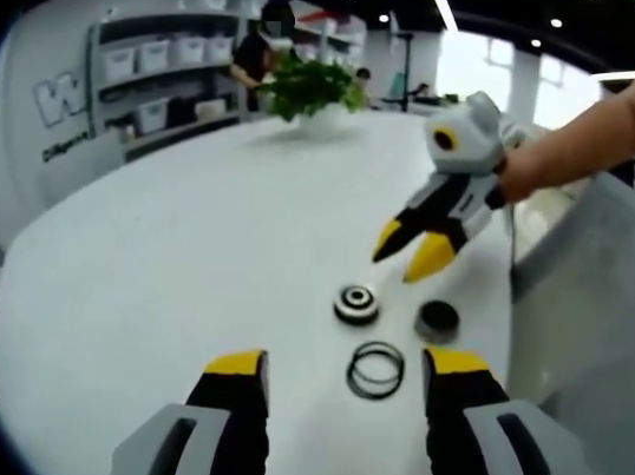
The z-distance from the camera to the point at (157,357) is one hundred eighty-four millimetres.
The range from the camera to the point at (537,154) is one hundred ninety millimetres.
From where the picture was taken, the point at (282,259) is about three hundred one millimetres away.
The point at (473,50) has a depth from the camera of three thousand thirty-seven millimetres.
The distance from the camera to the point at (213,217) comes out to three hundred ninety millimetres.
